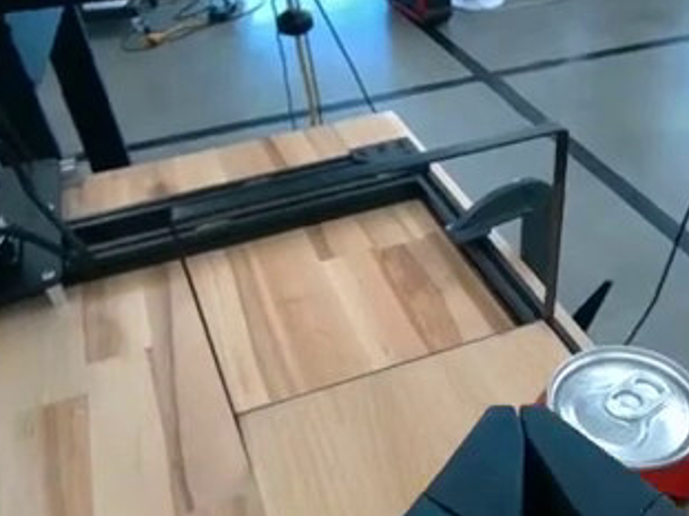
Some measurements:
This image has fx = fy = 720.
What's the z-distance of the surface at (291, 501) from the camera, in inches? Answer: roughly 14.3 inches
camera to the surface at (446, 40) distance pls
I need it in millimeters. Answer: roughly 3370 millimeters
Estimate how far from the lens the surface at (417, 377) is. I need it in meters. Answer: roughly 0.420 meters
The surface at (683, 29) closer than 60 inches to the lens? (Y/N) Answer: N
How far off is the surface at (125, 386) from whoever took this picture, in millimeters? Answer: roughly 514 millimeters
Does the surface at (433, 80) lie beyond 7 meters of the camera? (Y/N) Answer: N
